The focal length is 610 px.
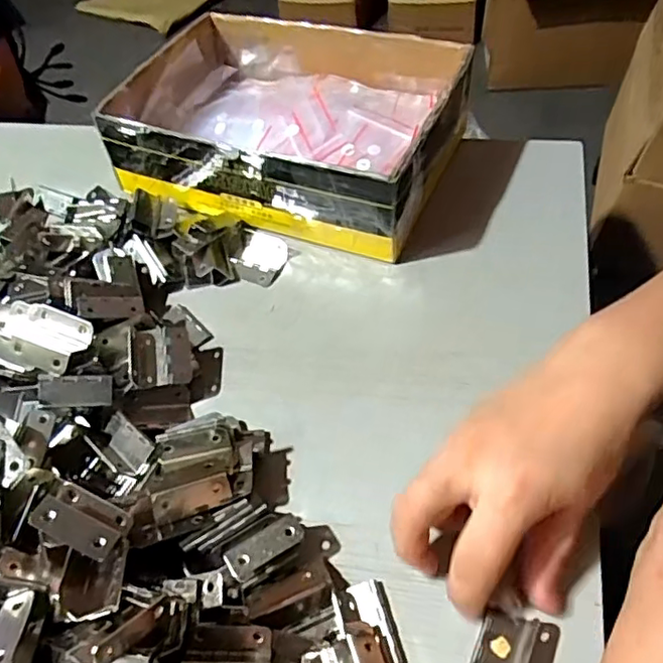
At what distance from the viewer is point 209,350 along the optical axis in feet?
1.374

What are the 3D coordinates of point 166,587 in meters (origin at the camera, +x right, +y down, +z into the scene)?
(-0.077, 0.121, 0.280)

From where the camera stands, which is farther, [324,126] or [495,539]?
[324,126]

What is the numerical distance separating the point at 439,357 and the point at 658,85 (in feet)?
1.358

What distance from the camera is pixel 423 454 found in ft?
1.185

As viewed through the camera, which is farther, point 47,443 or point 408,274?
point 408,274

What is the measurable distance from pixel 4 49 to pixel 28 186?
39.3 cm

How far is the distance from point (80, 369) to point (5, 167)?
29.0 cm

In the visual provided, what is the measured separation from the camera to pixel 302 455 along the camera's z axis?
0.362m

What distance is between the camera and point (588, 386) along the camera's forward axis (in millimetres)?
291

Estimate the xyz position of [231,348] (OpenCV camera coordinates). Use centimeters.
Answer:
(-6.8, 1.2, 41.6)

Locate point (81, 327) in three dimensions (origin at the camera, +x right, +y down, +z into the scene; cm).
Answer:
(-15.7, -0.2, 38.1)

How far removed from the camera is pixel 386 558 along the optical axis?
0.318 m

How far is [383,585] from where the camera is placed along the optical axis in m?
0.309

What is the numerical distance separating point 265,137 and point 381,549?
13.25 inches

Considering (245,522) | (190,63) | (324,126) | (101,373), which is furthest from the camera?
(190,63)

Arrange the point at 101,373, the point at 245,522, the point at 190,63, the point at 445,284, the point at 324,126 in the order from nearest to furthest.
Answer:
the point at 245,522 → the point at 101,373 → the point at 445,284 → the point at 324,126 → the point at 190,63

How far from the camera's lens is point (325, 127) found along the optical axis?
1.599 ft

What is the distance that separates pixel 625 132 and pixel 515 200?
0.319 m

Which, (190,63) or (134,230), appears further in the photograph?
(190,63)

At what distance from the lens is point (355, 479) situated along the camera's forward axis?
1.157 feet

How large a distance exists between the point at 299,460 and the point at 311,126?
27.1 centimetres

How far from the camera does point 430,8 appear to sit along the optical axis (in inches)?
81.92
